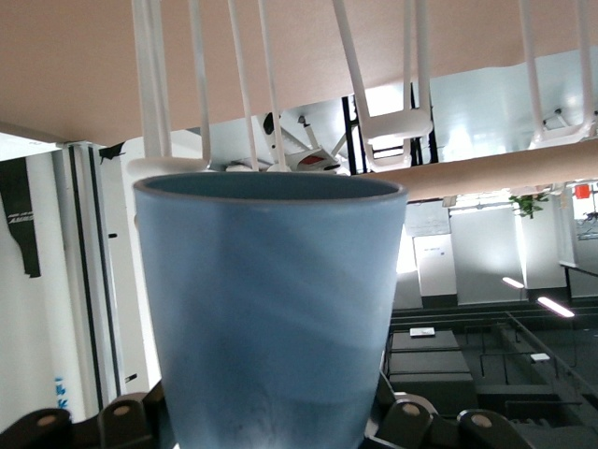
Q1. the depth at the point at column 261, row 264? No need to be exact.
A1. 8 cm

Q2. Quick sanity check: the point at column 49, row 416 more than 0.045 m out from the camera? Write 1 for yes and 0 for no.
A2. 1

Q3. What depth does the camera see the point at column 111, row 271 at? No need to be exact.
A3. 61 cm

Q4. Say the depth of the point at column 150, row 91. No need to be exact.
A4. 16 cm

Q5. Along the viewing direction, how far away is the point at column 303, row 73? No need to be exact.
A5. 42 cm

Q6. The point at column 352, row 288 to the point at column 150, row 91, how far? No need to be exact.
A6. 13 cm

